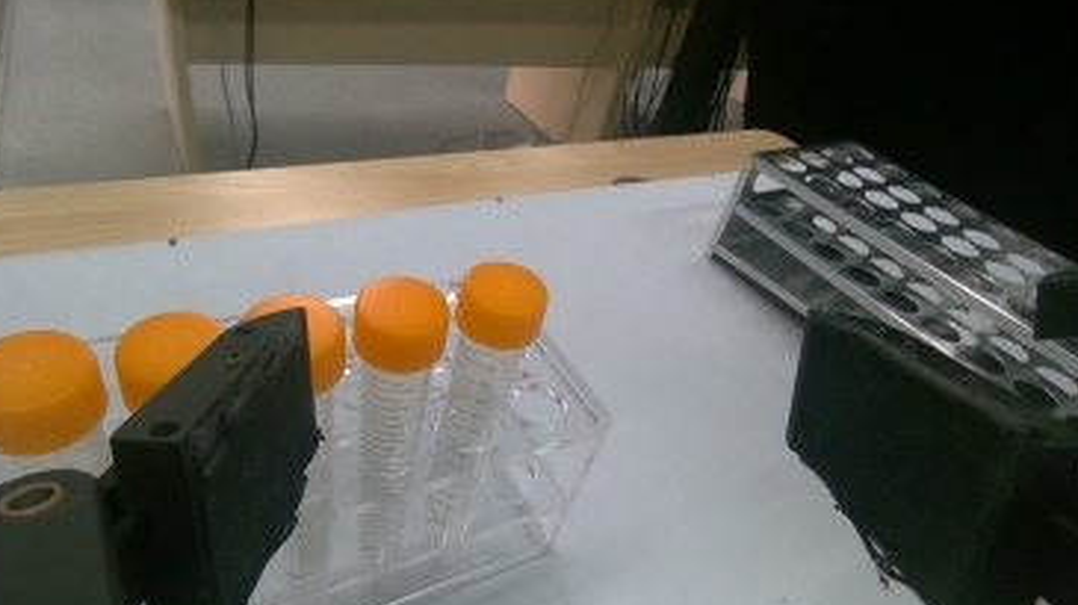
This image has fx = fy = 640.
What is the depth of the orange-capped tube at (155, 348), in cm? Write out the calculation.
True size: about 1.9 cm
Edge pixels: (120, 381), (197, 312)
Size in pixels = sqrt((197 - 120)^2 + (381 - 312)^2) = 103 px
Distance = focal length * true size / size in pixels = 640 * 1.9 / 103 = 11.8 cm
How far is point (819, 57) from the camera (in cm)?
127.7
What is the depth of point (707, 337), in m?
0.35
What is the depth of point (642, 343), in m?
0.34
